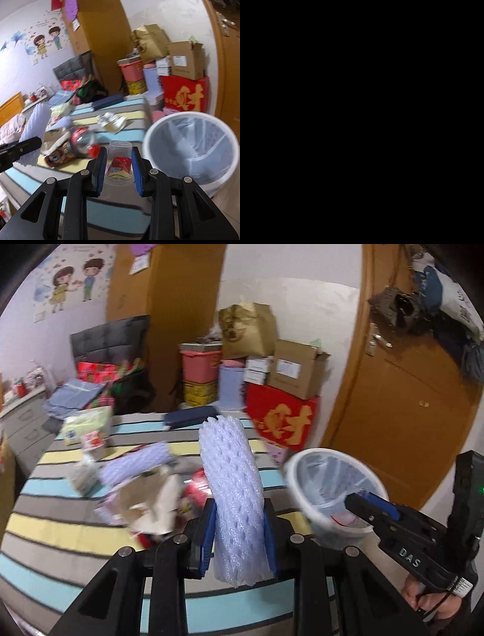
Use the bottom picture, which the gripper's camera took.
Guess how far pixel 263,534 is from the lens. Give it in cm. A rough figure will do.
~10 centimeters
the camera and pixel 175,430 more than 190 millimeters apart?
yes
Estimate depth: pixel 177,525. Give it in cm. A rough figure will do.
~19 centimeters
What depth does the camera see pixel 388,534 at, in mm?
~93 millimeters
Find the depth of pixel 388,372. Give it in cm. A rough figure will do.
~63 centimeters
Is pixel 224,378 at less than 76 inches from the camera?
yes
